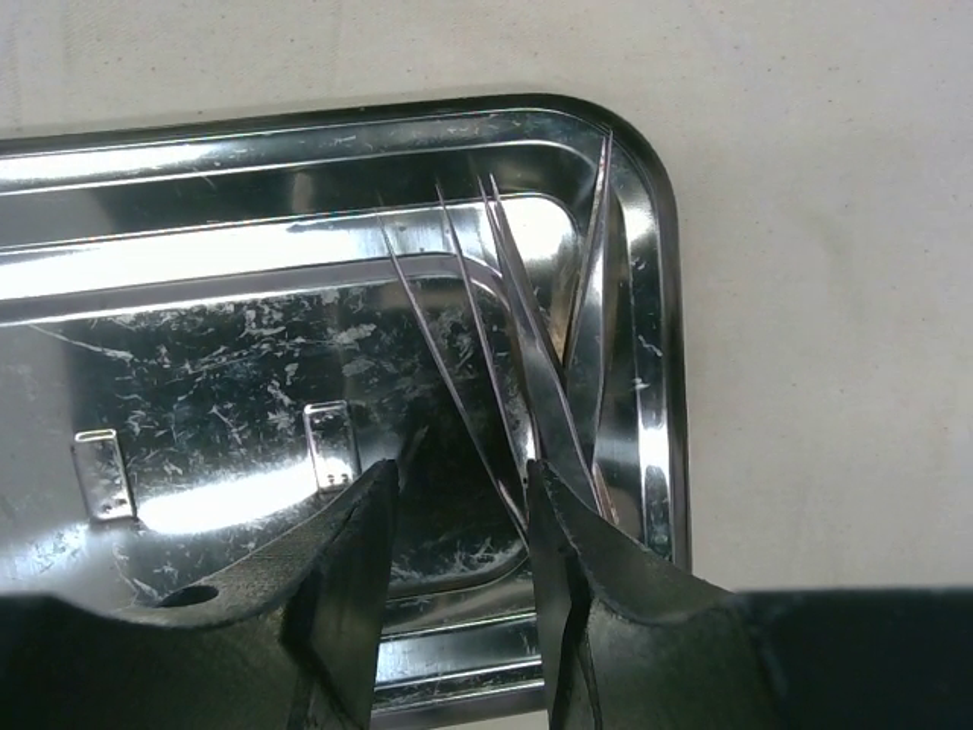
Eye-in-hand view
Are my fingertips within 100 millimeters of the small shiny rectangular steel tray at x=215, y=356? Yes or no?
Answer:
yes
